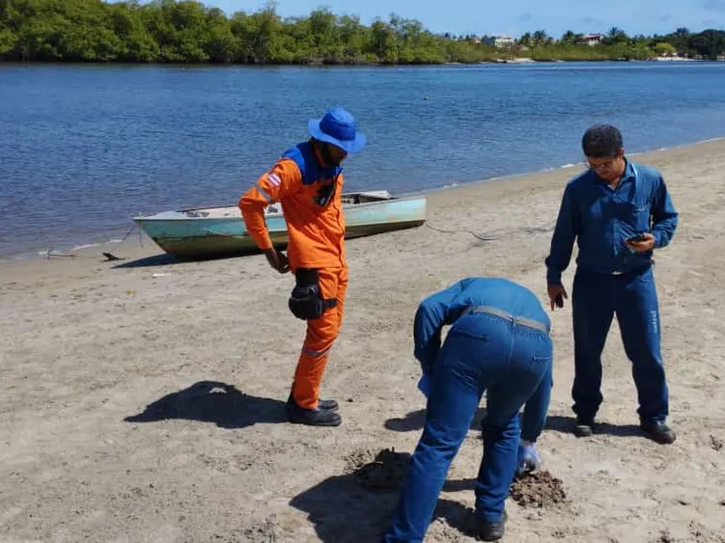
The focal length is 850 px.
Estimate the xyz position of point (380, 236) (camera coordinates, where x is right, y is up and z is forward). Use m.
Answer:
(0.28, 0.52, 12.74)

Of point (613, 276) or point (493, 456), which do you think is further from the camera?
point (613, 276)

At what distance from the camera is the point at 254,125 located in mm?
33195

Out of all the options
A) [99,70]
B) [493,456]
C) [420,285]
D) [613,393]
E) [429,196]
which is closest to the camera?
[493,456]

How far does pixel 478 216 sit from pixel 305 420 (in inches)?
340

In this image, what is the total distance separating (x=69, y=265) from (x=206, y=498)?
849cm

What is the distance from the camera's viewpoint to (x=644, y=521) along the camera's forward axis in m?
4.30

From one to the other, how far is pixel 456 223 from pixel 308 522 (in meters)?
9.28

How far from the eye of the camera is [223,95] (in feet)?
167

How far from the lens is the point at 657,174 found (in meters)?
4.80

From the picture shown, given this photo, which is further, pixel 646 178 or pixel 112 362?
pixel 112 362

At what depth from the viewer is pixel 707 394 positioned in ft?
19.5

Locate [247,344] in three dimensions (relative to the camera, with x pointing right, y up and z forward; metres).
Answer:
(-0.98, -0.63, 7.35)

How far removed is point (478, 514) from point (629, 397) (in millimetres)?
2291

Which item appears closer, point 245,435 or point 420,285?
point 245,435

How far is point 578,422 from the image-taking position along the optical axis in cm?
536

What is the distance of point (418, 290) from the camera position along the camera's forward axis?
898cm

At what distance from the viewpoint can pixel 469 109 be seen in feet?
140

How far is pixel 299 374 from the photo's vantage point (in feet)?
17.9

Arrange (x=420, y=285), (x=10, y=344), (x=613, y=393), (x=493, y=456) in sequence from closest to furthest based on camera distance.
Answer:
1. (x=493, y=456)
2. (x=613, y=393)
3. (x=10, y=344)
4. (x=420, y=285)

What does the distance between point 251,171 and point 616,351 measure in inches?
623

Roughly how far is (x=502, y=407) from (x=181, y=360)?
12.7 ft

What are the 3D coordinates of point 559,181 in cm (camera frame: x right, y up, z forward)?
(427, 195, 1836)
